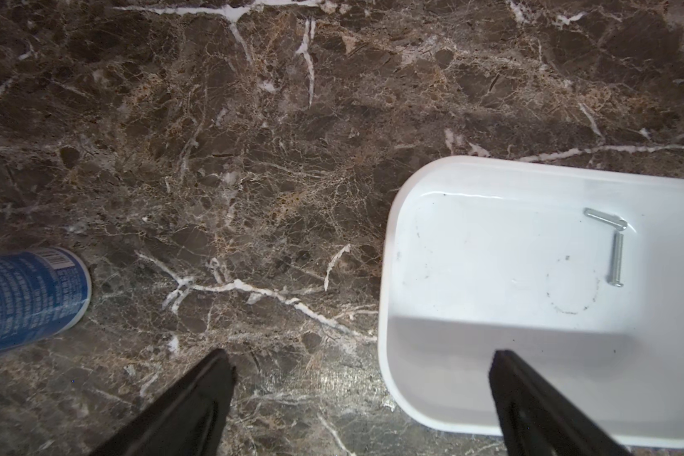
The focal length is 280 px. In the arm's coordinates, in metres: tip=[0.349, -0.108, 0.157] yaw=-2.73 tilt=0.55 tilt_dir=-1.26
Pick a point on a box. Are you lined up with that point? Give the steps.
Box: pixel (504, 257)
Where the gripper would land: (352, 283)
Offset right in the picture ≈ 0.132 m
Offset up in the picture ≈ 0.021 m
Picture right, in the arm's axes = (cos(yaw), sin(yaw)) = (cos(-2.73), sin(-2.73)) = (-0.916, -0.400)
Picture up, in the arm's axes = (-sin(yaw), cos(yaw)) = (0.400, -0.916)
Move = offset right × picture right + offset up × picture up = 0.132 × (-0.916, -0.400) + 0.021 × (0.400, -0.916) = (-0.113, -0.072) m
Goal = tip + move = (0.349, -0.108) + (-0.113, -0.072) = (0.236, -0.180) m
Length of the move = √((-0.113)² + (-0.072)²) = 0.134 m
Lined up (within 0.02 m)? 0.134 ≥ 0.02, so no
